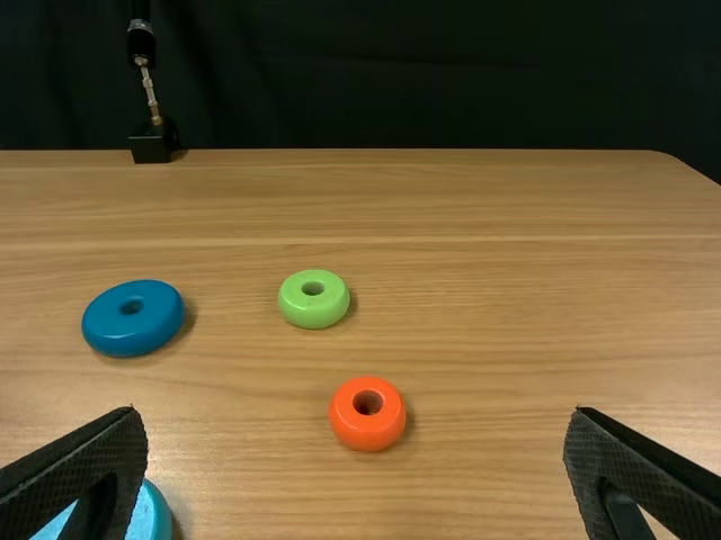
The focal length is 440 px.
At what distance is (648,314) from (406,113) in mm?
469

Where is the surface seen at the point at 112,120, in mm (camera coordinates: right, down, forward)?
(-387, -243, 696)

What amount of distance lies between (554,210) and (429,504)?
0.356 meters

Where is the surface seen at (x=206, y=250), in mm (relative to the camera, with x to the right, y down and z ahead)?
(-134, -20, 401)

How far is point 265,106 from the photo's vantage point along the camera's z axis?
0.687m

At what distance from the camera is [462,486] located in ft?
0.746

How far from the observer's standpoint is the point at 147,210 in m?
0.458

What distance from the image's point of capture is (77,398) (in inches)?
10.60

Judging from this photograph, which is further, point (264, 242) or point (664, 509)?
point (264, 242)

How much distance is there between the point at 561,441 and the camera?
0.249m

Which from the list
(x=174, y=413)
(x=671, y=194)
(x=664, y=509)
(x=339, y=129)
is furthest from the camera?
(x=339, y=129)

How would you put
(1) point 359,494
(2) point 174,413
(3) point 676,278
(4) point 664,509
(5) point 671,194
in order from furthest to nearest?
(5) point 671,194 → (3) point 676,278 → (2) point 174,413 → (1) point 359,494 → (4) point 664,509

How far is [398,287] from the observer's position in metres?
0.360

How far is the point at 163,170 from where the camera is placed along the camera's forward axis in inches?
21.25

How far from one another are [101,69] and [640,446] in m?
0.794

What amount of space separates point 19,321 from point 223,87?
47.9 centimetres

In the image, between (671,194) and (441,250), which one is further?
(671,194)

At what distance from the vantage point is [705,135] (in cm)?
67.6

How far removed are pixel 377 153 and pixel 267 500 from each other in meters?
0.464

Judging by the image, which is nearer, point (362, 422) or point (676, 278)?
point (362, 422)

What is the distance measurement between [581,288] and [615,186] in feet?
0.757

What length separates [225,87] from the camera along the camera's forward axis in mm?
673

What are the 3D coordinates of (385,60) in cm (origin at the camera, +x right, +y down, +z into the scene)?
(4.8, -31.3, 64.0)
